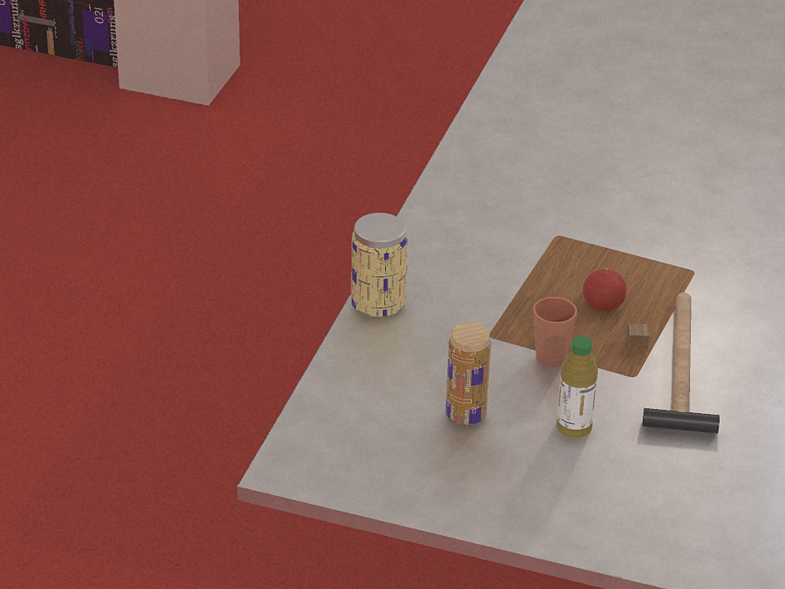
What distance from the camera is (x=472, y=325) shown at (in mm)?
3062

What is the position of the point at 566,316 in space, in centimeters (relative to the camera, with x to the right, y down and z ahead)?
(26.3, 3.3, 322.8)

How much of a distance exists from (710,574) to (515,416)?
41.1cm

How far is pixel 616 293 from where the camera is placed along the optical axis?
331.2 centimetres

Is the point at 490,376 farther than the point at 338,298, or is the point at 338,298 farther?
the point at 338,298

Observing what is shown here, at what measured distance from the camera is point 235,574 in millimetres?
3885

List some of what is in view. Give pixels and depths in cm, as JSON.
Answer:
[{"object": "bottle", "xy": [577, 389], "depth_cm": 304.8}, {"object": "hammer", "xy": [681, 381], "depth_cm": 317.0}]

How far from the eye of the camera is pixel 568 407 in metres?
3.07

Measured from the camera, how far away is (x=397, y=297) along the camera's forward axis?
130.30 inches

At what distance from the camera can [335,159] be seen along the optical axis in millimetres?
5019

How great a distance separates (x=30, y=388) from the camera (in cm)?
430.7

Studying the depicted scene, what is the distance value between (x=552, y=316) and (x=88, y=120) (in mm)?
2182

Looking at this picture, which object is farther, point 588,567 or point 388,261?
point 388,261

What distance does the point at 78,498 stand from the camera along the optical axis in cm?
404.3

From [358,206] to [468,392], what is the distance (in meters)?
1.83

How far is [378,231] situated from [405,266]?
0.261 feet

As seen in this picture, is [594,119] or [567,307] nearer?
[567,307]

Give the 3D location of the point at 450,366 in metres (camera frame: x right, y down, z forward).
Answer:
(0.084, 0.103, 3.065)
